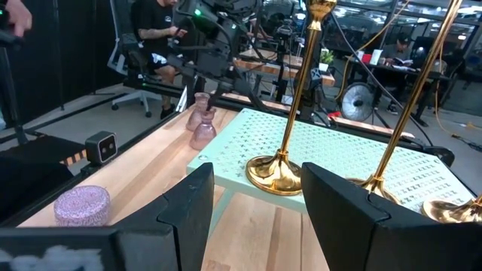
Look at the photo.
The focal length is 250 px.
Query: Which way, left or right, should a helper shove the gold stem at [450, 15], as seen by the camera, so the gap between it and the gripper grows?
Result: right
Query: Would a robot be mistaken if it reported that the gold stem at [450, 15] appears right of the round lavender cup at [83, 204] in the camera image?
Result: no
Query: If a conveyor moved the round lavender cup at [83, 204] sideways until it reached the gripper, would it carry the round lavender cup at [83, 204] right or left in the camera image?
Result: right
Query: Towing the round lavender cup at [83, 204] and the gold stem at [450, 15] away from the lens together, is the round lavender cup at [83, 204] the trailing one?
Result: no
